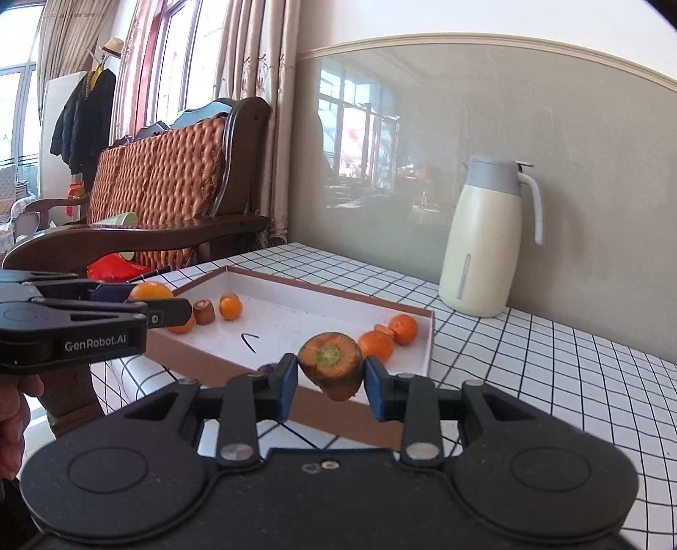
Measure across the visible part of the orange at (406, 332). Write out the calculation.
Actual size ≈ 3.9 cm
Edges: (398, 315), (411, 342)
Size in the image = √((411 - 398)² + (342 - 315)²) = 30 px
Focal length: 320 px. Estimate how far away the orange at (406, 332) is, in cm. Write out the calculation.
Distance = focal length × actual size / size in the image = 320 × 3.9 / 30 = 41.6 cm
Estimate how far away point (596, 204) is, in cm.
42.1
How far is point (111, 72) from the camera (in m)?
1.50
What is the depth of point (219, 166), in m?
0.75
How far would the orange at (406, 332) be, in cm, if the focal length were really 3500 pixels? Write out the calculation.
Distance = focal length × actual size / size in the image = 3500 × 3.9 / 30 = 455.0 cm
